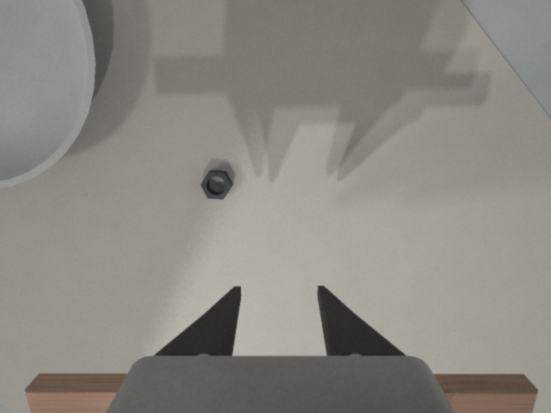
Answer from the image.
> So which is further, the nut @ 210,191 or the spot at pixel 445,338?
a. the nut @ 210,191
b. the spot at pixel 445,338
b. the spot at pixel 445,338
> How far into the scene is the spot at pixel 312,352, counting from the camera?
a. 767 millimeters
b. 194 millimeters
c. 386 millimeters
b. 194 millimeters
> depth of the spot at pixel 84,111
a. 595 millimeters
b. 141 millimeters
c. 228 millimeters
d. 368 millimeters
b. 141 millimeters
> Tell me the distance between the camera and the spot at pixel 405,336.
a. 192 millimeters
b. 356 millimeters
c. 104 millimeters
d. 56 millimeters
a. 192 millimeters
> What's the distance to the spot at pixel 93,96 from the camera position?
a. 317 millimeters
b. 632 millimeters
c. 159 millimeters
c. 159 millimeters
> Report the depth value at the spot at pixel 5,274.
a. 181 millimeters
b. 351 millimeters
a. 181 millimeters
